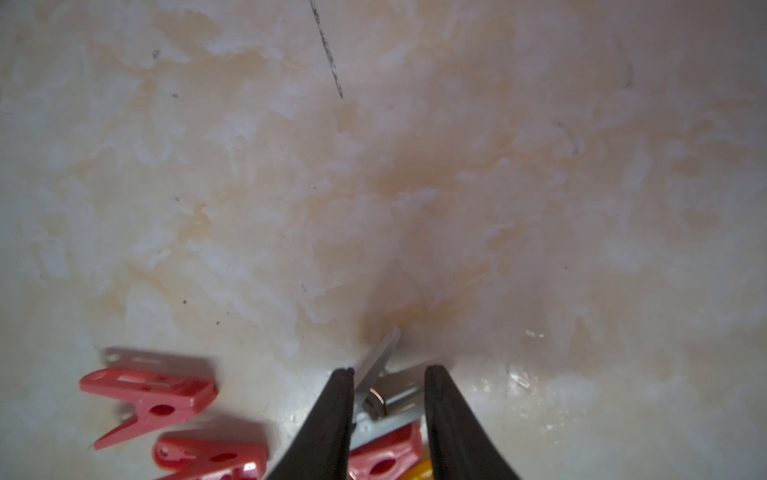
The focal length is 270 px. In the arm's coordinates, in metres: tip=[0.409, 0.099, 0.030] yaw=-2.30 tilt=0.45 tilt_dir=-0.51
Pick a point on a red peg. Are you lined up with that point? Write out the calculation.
Red peg: pixel (382, 459)
Spot straight below the gripper: (401, 364)
Error right in the image: about -0.007 m
Error up in the image: about -0.032 m
Image right, in the arm's axes = (cos(yaw), sin(yaw)) = (cos(-2.30), sin(-2.30)) = (-0.666, -0.746)
Image up, in the arm's axes = (-sin(yaw), cos(yaw)) = (0.746, -0.666)
Move = error right * image right + error up * image up = -0.007 * (-0.666, -0.746) + (-0.032) * (0.746, -0.666) = (-0.019, 0.027) m
New position = tip + move = (0.409, 0.099) + (-0.019, 0.027) = (0.390, 0.126) m
Length of the move = sqrt((-0.019)^2 + 0.027^2) = 0.033 m
Lined up (within 0.02 m)? 0.033 >= 0.02, so no
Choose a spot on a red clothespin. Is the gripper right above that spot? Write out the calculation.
Red clothespin: pixel (198, 459)
Spot straight below the gripper: (401, 364)
Error right in the image: about -0.087 m
Error up in the image: about -0.040 m
Image right, in the arm's axes = (cos(yaw), sin(yaw)) = (cos(-2.30), sin(-2.30)) = (-0.666, -0.746)
Image up, in the arm's axes = (-sin(yaw), cos(yaw)) = (0.746, -0.666)
Move = error right * image right + error up * image up = -0.087 * (-0.666, -0.746) + (-0.040) * (0.746, -0.666) = (0.028, 0.092) m
New position = tip + move = (0.409, 0.099) + (0.028, 0.092) = (0.437, 0.191) m
Length of the move = sqrt(0.028^2 + 0.092^2) = 0.096 m
Lined up (within 0.02 m)? 0.096 >= 0.02, so no
